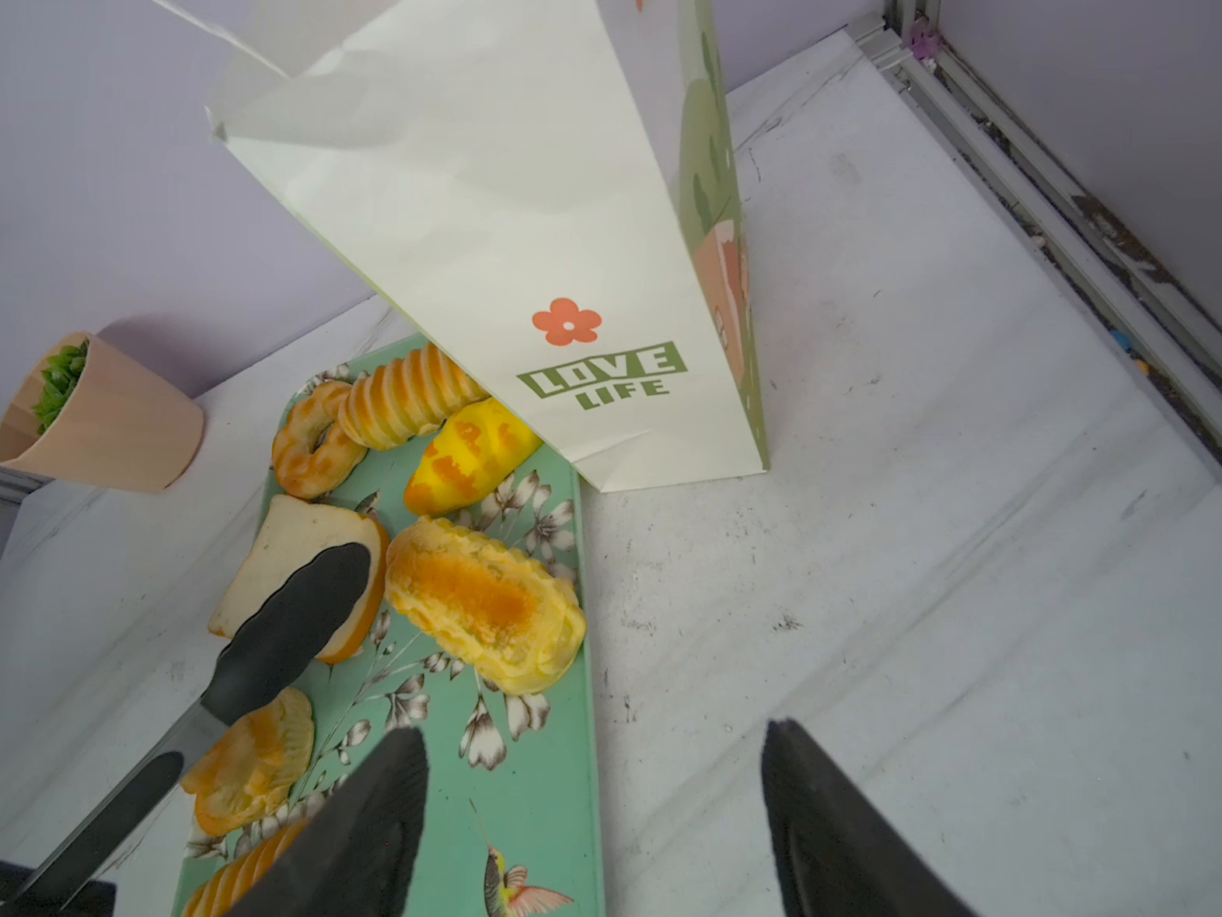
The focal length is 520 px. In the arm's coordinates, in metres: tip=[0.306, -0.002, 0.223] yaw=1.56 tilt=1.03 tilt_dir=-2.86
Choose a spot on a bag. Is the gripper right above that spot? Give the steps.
Bag: pixel (496, 147)
Going straight down, the gripper lands at: (764, 749)
Error right in the image ~ -0.011 m
Error up in the image ~ 0.135 m
Image right, in the arm's axes = (cos(yaw), sin(yaw)) = (cos(1.56), sin(1.56)) = (0.011, 1.000)
Image up, in the arm's axes = (-sin(yaw), cos(yaw)) = (-1.000, 0.011)
Move = error right * image right + error up * image up = -0.011 * (0.011, 1.000) + 0.135 * (-1.000, 0.011) = (-0.135, -0.010) m
Goal = tip + move = (0.306, -0.002) + (-0.135, -0.010) = (0.171, -0.012) m
Distance to move = sqrt((-0.135)**2 + (-0.010)**2) = 0.135 m
Lined up (within 0.02 m)? 0.135 >= 0.02, so no
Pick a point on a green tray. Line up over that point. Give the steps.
Green tray: pixel (527, 775)
Going straight down, the gripper lands at: (764, 749)
Error right in the image ~ -0.131 m
Error up in the image ~ -0.010 m
Image right, in the arm's axes = (cos(yaw), sin(yaw)) = (cos(1.56), sin(1.56)) = (0.011, 1.000)
Image up, in the arm's axes = (-sin(yaw), cos(yaw)) = (-1.000, 0.011)
Move = error right * image right + error up * image up = -0.131 * (0.011, 1.000) + (-0.010) * (-1.000, 0.011) = (0.009, -0.131) m
Goal = tip + move = (0.306, -0.002) + (0.009, -0.131) = (0.315, -0.133) m
Distance to move = sqrt(0.009**2 + (-0.131)**2) = 0.131 m
Already lined up (within 0.02 m)? 0.131 >= 0.02, so no
